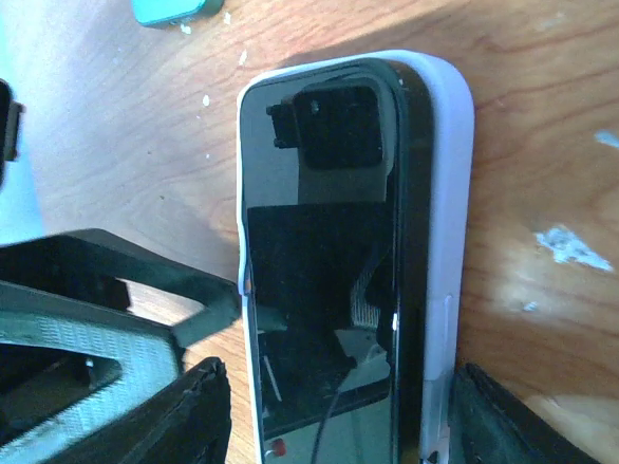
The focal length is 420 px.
the phone at (355, 144) approach depth from the gripper tips = 1.5 cm
the phone at (355, 144) lateral offset relative to the gripper = right 0.2 cm
fingers-to-phone at (355, 144) vertical offset, tool frame = up 5.0 cm
